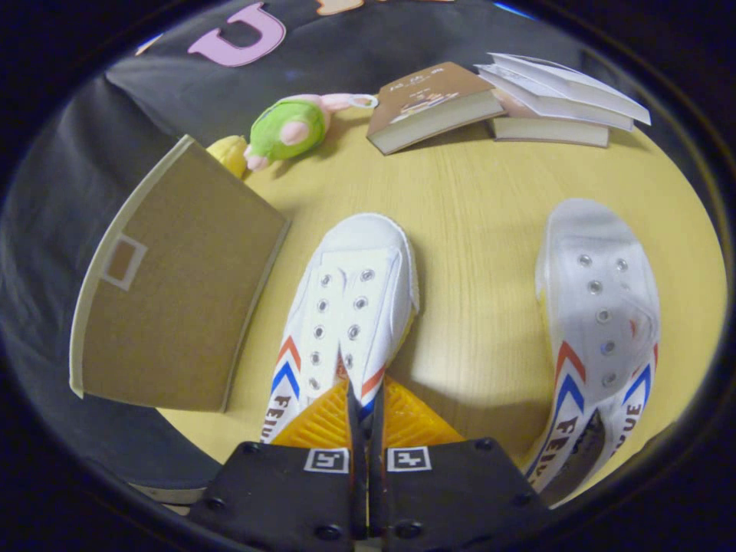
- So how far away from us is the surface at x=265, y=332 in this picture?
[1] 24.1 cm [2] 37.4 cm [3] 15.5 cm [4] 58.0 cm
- 1
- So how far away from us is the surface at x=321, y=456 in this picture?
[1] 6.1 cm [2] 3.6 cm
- 1
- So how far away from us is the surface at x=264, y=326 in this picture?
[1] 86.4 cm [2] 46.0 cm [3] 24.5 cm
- 3
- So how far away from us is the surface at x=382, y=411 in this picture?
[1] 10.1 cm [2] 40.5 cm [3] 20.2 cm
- 1
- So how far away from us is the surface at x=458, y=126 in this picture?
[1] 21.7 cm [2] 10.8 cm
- 1
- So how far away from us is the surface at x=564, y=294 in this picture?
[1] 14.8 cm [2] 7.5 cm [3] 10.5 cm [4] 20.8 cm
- 3
